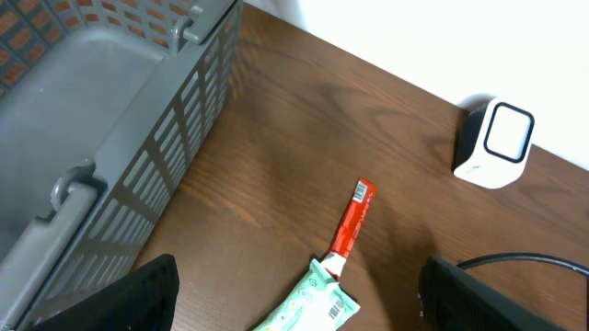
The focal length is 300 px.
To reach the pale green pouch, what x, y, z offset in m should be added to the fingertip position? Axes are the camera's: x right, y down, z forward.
(0.027, 0.141, 0.273)
